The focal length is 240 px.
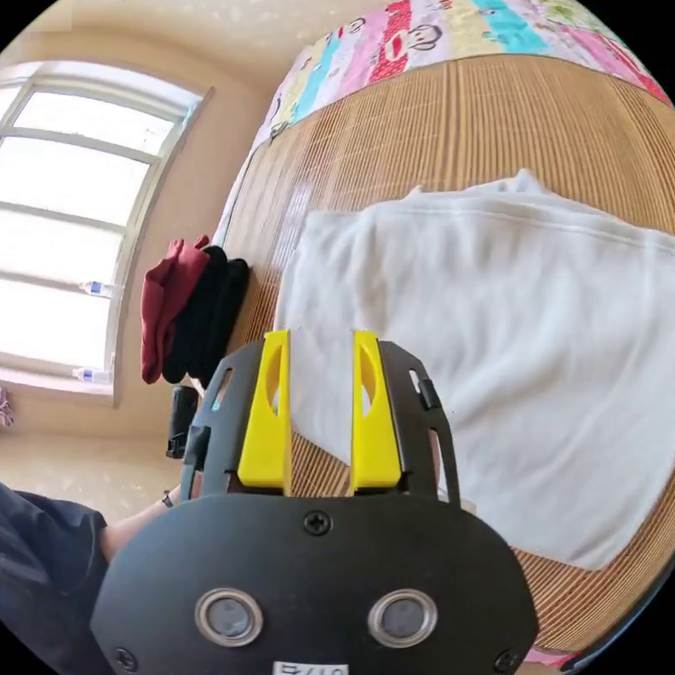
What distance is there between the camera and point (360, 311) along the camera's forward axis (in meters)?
0.232

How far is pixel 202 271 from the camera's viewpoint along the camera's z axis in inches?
14.82

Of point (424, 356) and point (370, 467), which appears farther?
point (424, 356)

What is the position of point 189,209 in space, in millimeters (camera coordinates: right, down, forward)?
(-789, -702, 1020)

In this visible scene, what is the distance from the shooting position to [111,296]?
35.57 inches

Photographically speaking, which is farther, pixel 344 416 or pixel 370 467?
pixel 344 416

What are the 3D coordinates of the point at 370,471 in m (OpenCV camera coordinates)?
(0.010, 0.038, 0.062)

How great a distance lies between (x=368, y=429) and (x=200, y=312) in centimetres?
42.9

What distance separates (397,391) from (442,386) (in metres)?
0.107

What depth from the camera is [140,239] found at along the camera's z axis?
897 millimetres

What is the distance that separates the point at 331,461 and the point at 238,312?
0.324m

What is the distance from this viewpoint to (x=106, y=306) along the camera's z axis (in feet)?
3.079

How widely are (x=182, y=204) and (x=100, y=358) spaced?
1.044 m

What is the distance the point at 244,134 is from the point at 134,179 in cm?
71.8

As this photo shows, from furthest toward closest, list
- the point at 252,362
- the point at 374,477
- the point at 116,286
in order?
the point at 116,286 → the point at 252,362 → the point at 374,477

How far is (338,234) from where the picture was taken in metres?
0.270

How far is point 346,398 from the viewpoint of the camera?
225mm

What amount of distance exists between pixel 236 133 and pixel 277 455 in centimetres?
166.2

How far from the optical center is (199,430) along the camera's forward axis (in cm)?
6.7

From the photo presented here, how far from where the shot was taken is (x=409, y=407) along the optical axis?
0.263ft

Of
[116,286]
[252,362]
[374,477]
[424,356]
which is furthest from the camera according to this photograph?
[116,286]

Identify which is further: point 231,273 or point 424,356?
point 231,273

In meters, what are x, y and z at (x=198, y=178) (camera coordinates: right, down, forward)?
(-0.742, -0.887, 0.991)
